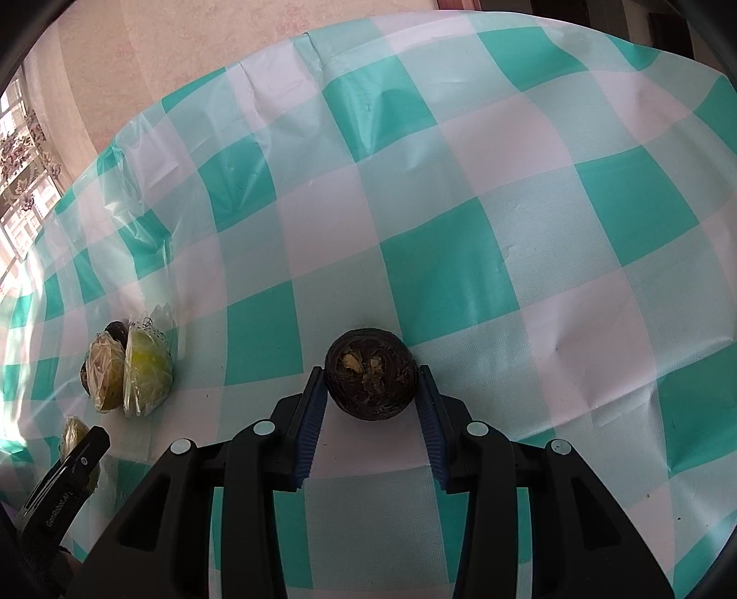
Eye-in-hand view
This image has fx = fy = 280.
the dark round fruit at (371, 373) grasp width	1.5 inches
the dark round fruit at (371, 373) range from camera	4.1 inches
